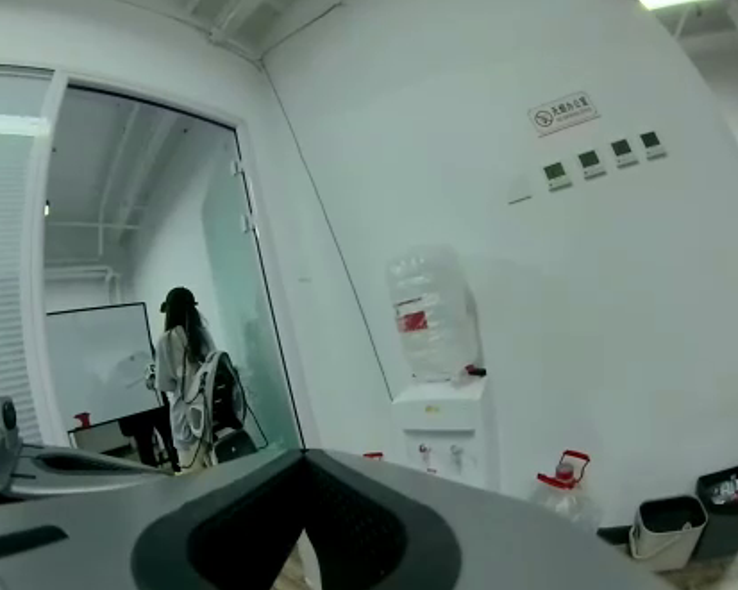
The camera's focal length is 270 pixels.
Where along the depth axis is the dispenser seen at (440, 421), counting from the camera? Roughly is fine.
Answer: Roughly 0.8 metres.
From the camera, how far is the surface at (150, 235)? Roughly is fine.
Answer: Roughly 2.5 metres.
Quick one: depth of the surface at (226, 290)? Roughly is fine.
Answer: Roughly 1.7 metres.
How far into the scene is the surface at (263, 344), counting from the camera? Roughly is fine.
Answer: Roughly 1.2 metres.
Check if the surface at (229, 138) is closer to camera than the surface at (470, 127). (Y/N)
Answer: N.
